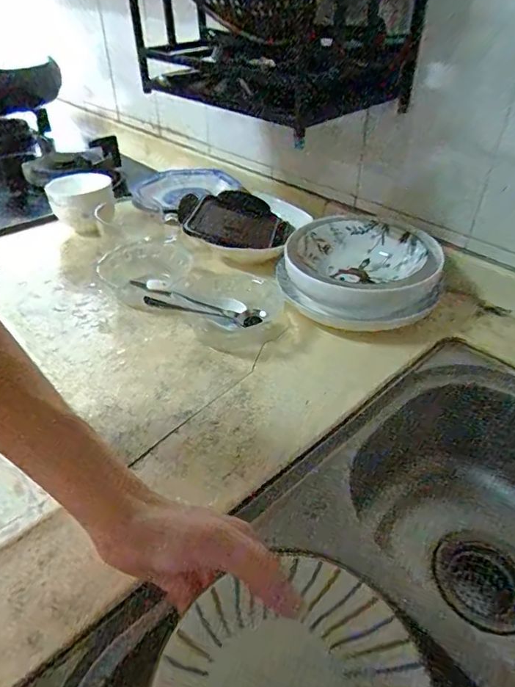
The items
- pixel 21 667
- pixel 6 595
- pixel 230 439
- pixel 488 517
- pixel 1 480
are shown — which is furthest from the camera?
pixel 1 480

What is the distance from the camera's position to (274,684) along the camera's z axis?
0.273 meters

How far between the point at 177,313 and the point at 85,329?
12.1 cm

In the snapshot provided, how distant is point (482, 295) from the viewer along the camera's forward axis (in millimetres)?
617

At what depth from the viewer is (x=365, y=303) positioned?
0.555 metres

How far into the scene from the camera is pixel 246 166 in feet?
2.944

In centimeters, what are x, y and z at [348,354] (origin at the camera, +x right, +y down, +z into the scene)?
(11.1, 1.4, 55.5)

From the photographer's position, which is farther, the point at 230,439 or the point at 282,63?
the point at 282,63

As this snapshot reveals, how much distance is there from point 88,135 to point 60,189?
2.177 feet

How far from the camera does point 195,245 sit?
2.533ft

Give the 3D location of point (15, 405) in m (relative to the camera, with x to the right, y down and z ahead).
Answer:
(-0.164, 0.042, 0.306)

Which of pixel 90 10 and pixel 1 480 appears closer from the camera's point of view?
pixel 90 10

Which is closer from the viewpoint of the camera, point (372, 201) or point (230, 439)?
point (230, 439)

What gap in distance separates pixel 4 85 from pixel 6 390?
115.1 centimetres

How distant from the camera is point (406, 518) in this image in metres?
0.595

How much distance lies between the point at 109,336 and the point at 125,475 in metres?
0.336

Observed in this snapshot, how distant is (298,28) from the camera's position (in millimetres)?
532

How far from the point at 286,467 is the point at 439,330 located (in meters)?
0.284

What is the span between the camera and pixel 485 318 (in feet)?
1.959

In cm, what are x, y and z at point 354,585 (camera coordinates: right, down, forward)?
(5.8, 14.4, 27.1)

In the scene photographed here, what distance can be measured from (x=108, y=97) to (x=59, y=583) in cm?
122.5

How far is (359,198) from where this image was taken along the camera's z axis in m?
0.732

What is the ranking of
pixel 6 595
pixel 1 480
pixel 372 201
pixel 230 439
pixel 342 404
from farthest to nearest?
pixel 1 480 → pixel 372 201 → pixel 342 404 → pixel 230 439 → pixel 6 595
